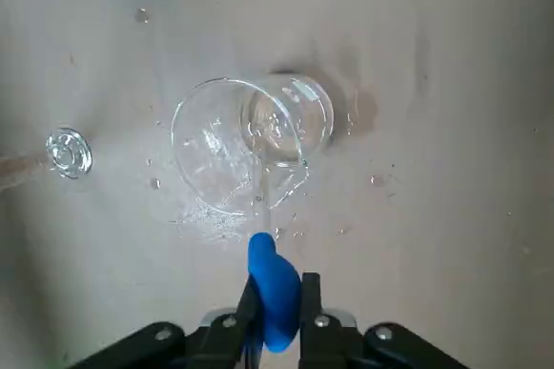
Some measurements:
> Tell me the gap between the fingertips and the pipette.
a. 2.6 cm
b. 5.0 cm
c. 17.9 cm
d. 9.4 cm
a
